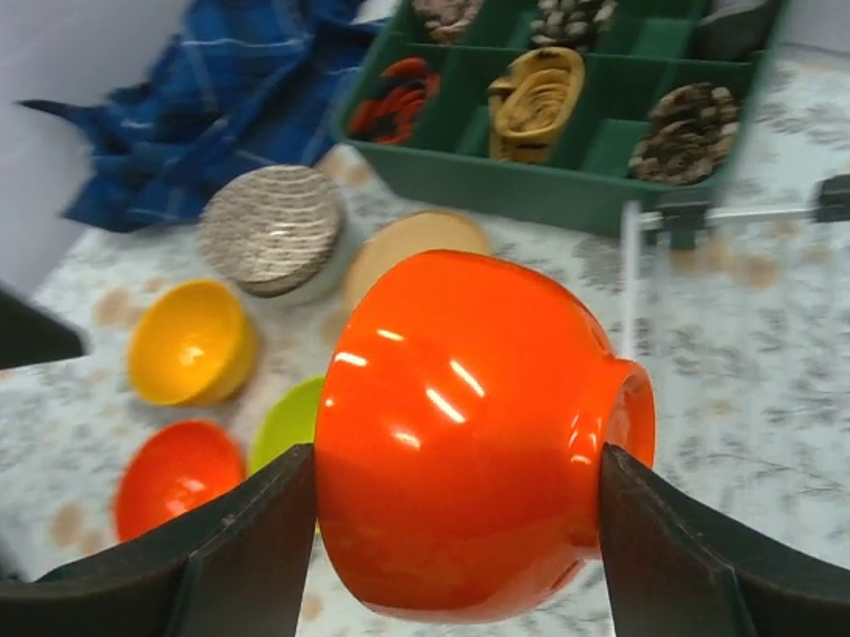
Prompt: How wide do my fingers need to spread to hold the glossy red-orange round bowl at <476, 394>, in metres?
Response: 0.065 m.

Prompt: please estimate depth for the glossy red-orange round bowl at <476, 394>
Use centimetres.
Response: 13.6 cm.

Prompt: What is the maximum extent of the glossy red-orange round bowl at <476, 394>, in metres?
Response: 0.092 m.

